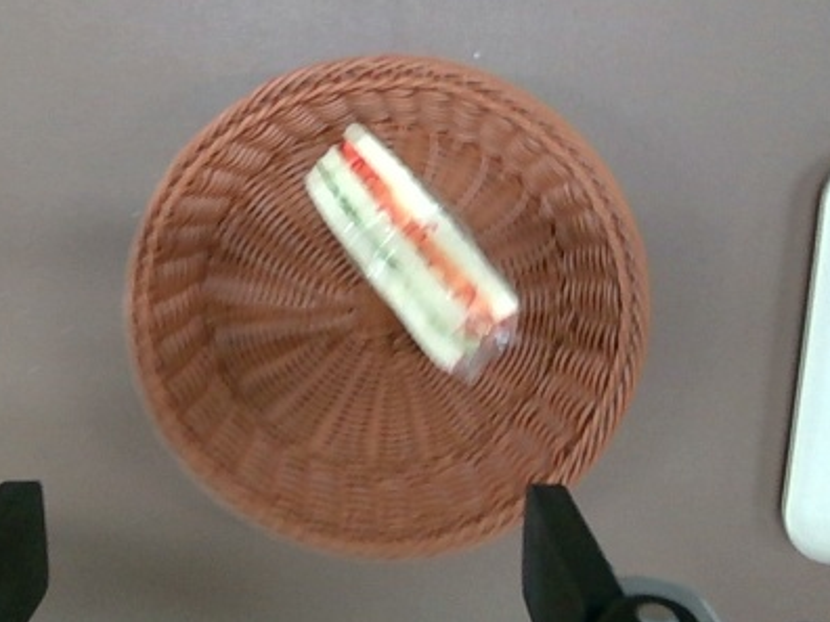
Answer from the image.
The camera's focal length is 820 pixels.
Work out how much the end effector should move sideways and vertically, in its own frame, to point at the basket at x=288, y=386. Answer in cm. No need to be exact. Go 3 centimeters left and 10 centimeters down.
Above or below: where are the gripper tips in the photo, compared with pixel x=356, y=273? In the photo, the gripper tips are below pixel x=356, y=273.
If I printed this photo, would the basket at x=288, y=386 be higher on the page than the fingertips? Yes.
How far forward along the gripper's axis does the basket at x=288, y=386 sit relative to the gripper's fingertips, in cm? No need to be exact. Roughly 33 centimeters.
